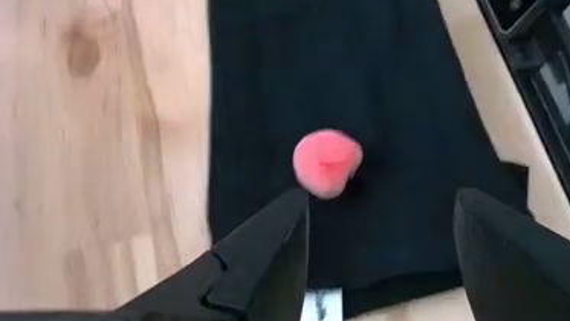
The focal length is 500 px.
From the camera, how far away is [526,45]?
30.6 cm

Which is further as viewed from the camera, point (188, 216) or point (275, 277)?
point (188, 216)

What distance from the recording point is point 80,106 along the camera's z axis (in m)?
0.277

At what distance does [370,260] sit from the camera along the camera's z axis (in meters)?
0.244

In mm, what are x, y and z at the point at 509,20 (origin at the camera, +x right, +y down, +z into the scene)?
(142, -88, 293)

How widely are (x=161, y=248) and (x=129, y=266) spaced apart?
1.6 centimetres

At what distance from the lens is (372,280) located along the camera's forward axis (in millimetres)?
241

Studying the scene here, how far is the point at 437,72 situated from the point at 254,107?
10.8cm

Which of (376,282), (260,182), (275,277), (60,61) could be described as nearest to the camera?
(275,277)

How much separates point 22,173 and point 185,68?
0.098 m

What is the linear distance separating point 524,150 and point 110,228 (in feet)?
0.764

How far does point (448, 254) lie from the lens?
0.228 m

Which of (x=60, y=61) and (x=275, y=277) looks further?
(x=60, y=61)

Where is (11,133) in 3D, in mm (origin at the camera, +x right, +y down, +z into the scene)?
(-138, -14, 269)

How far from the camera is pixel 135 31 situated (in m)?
0.296

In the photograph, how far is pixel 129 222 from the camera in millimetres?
257

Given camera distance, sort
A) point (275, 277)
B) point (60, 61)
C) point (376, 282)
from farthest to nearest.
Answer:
point (60, 61) > point (376, 282) > point (275, 277)

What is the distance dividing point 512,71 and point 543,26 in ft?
0.110

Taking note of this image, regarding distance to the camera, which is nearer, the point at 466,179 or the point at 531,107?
the point at 466,179

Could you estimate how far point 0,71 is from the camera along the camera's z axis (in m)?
0.281

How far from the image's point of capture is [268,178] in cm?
26.4

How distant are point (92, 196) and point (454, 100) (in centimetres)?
19.8

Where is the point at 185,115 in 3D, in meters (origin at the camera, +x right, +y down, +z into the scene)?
(-0.053, -0.025, 0.279)
